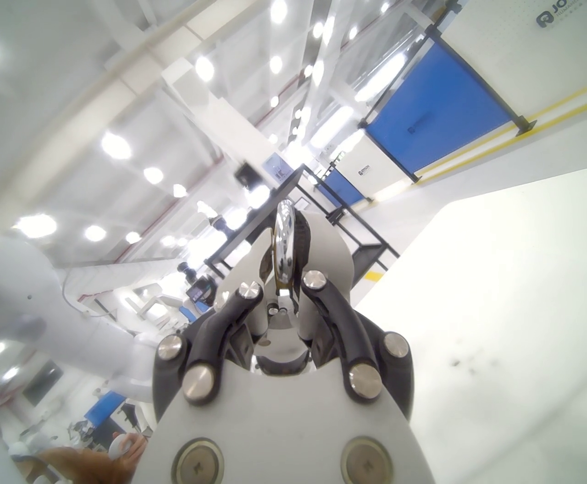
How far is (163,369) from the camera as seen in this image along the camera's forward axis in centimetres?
6.7

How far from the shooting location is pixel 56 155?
162.2cm

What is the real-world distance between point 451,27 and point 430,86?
0.510 metres

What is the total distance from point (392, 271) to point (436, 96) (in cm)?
232.2

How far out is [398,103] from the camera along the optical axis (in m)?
2.339

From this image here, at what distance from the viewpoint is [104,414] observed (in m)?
1.805

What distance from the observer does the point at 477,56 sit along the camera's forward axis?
61.36 inches

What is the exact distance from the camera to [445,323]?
0.327 meters

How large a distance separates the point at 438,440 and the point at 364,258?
1.148 meters

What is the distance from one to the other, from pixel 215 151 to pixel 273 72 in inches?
60.95

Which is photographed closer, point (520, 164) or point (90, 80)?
point (520, 164)

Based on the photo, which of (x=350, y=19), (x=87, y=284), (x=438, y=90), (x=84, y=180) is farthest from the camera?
(x=87, y=284)

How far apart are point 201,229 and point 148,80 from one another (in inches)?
143.53

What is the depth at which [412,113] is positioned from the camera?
2.325 metres

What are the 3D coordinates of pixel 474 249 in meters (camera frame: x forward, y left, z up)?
(0.396, -0.348, -0.031)

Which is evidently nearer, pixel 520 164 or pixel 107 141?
pixel 520 164

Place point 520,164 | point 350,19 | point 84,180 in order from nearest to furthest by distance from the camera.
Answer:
point 520,164
point 84,180
point 350,19

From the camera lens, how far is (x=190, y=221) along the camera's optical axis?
4793mm

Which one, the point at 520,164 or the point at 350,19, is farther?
the point at 350,19

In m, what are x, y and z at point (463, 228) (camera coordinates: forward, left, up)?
(0.468, -0.384, 0.008)

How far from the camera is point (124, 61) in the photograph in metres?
1.677

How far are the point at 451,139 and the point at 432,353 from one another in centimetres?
273.8

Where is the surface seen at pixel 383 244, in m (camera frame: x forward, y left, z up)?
(1.222, -0.529, -0.069)
